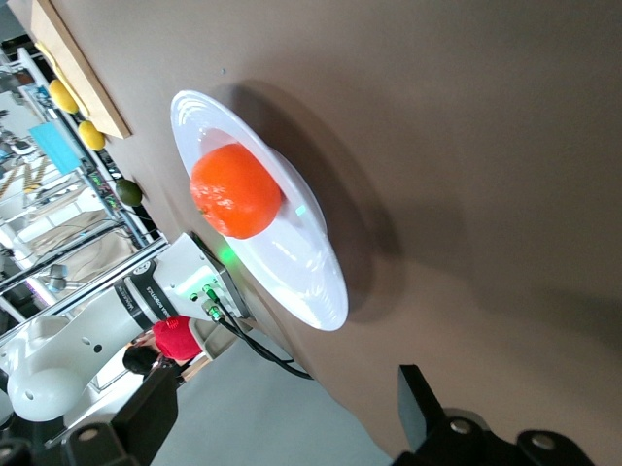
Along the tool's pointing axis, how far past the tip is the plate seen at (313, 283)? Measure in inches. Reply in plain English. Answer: 5.9 inches from the fingertips.
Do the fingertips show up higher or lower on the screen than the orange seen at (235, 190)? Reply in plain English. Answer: In the shot, the fingertips appear lower than the orange seen at (235, 190).
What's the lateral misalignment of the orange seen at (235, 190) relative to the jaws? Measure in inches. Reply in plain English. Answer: 1.7 inches to the left, more or less.
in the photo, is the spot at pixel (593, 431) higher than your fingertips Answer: No.
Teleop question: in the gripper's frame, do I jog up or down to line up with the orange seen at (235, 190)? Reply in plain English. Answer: Shift up.
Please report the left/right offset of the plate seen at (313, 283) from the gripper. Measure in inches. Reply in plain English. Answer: Should be 0.5 inches to the right.
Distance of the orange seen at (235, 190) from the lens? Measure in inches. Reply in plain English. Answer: It's 10.6 inches away.
